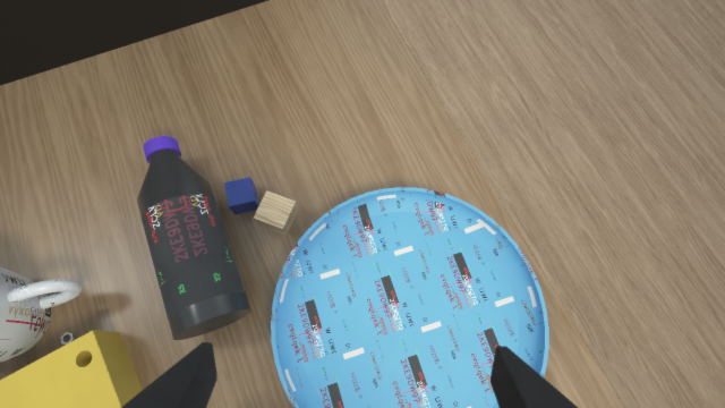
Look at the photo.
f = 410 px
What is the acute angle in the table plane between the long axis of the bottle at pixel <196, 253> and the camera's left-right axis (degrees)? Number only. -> 67
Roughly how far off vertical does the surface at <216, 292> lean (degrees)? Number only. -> 59
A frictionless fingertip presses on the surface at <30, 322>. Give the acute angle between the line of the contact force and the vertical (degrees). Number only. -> 84
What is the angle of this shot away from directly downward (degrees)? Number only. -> 19
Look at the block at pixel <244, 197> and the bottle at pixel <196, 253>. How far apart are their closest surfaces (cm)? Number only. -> 0.9
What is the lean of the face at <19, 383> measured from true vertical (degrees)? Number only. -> 90
